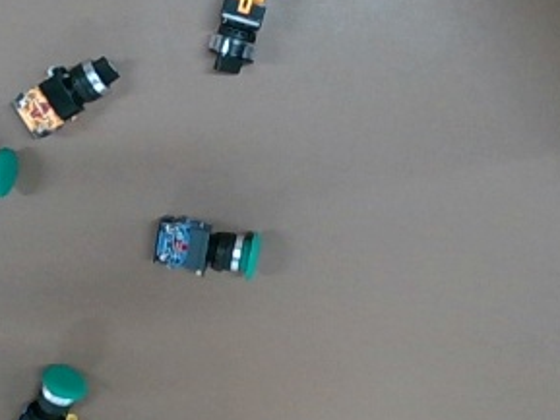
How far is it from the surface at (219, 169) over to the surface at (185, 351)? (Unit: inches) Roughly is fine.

~6 inches

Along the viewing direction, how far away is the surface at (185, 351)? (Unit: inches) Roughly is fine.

It's roughly 24 inches from the lens.

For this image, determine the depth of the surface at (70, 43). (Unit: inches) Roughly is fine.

Roughly 22 inches from the viewpoint.

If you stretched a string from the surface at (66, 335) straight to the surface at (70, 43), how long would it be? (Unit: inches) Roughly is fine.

Straight line: 9 inches.

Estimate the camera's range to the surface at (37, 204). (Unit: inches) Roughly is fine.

It's roughly 23 inches from the lens.

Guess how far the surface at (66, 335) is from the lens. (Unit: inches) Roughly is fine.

It's 24 inches away.

